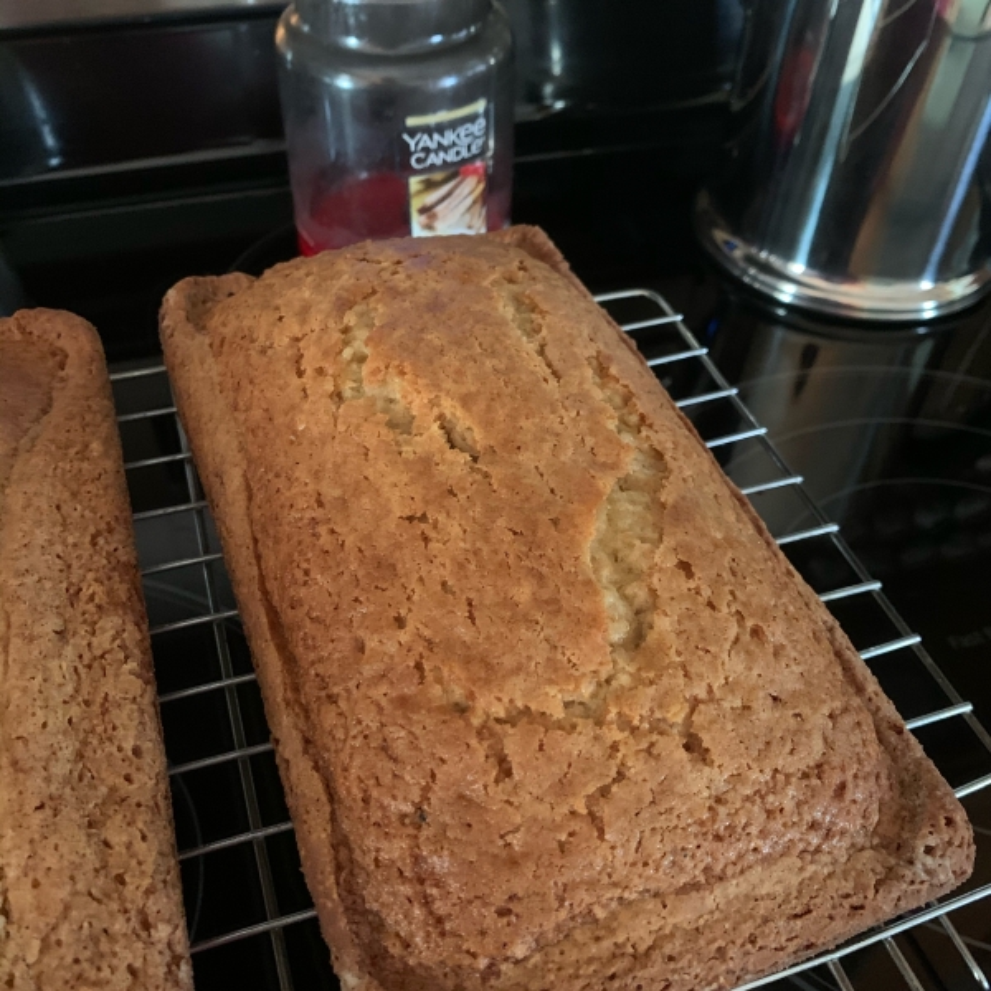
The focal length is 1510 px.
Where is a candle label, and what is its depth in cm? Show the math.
Position in the image: (455, 172)
Edge pixels: (443, 233), (453, 109)
Size in pixels = sqrt((453 - 443)**2 + (233 - 109)**2) = 124 px
Real size ~ 5.8 cm
Distance from the camera = focal length * real size / size in pixels = 1510 * 5.8 / 124 = 70.6 cm
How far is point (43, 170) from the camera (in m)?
0.755
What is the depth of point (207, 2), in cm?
72.1
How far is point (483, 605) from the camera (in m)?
0.504
